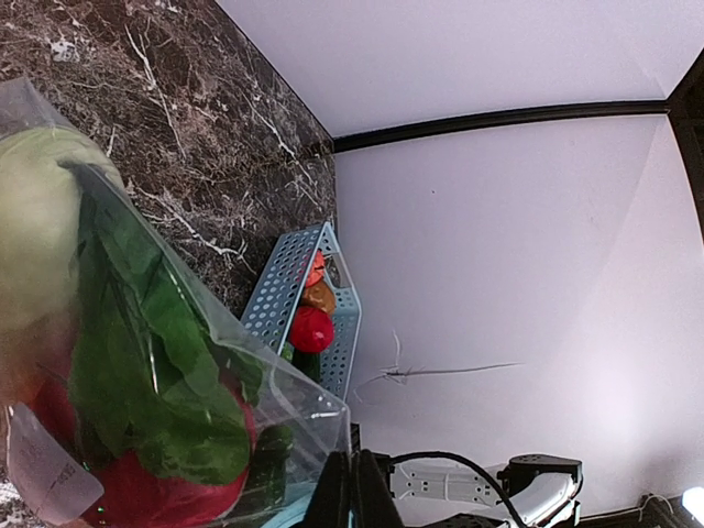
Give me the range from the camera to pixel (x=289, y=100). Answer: 68.5 centimeters
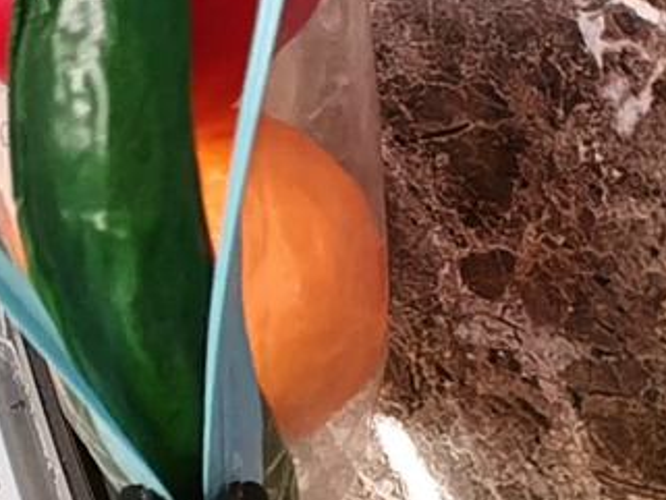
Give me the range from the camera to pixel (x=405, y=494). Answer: 21.2 centimeters
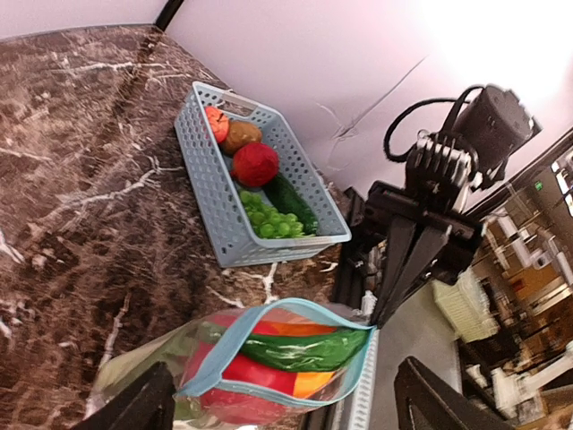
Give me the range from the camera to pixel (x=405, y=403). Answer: 8.3 centimeters
